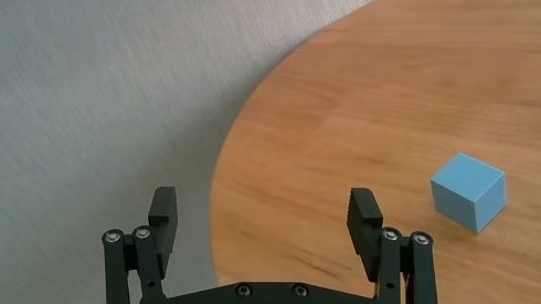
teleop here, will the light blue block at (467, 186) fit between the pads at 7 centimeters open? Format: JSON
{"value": true}
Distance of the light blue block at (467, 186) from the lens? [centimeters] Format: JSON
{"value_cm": 26.0}
